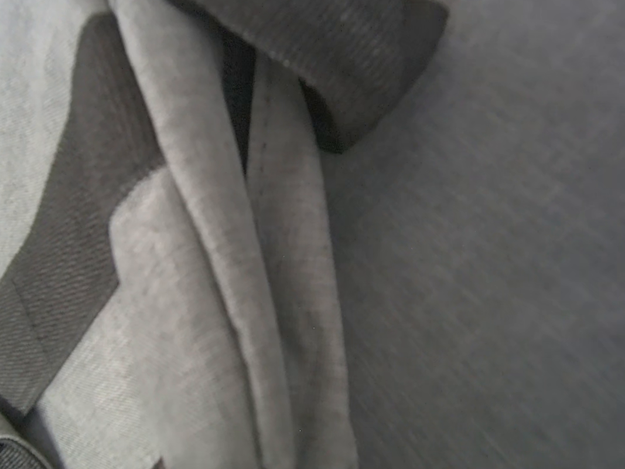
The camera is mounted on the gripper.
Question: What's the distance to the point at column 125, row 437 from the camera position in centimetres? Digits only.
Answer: 10.4

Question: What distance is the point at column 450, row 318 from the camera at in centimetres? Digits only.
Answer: 8.9

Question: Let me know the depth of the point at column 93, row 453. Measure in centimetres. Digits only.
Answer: 11.1

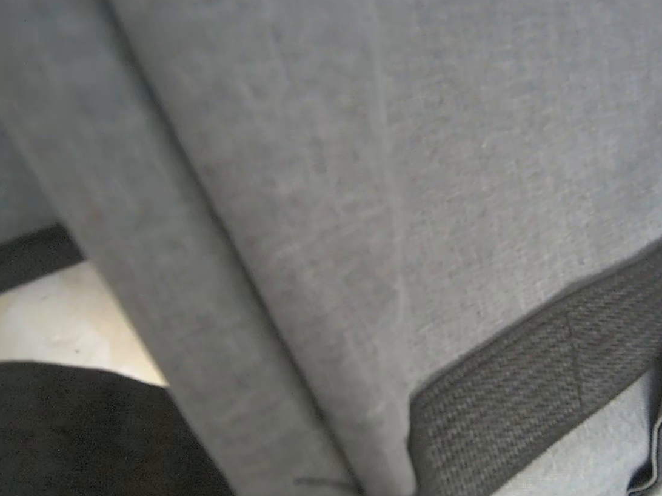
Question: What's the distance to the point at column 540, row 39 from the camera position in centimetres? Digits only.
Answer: 8.3

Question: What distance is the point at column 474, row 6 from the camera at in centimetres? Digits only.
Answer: 7.7

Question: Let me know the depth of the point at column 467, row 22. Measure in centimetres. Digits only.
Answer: 7.7

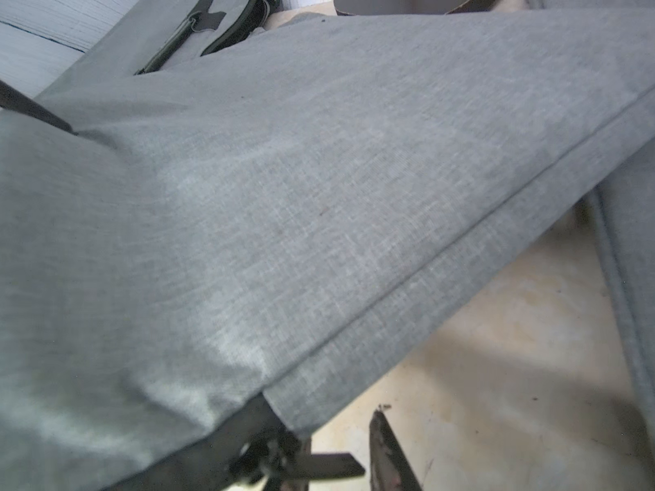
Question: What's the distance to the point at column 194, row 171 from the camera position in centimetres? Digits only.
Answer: 9.4

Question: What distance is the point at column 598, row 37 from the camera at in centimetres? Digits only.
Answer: 9.4

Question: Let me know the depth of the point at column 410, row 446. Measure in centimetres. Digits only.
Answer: 12.2

